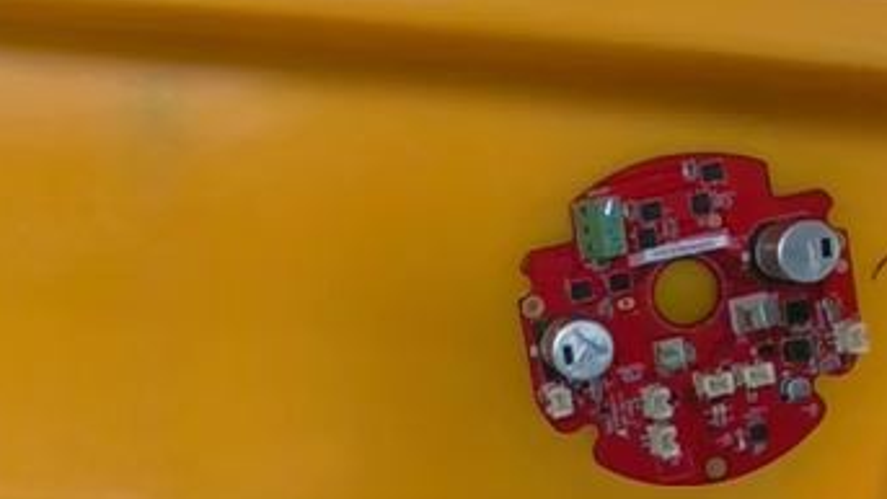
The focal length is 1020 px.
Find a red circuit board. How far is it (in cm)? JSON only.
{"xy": [722, 394], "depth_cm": 27.8}
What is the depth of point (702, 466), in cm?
28.2
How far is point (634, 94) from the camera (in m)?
0.268
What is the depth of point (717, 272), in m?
0.278
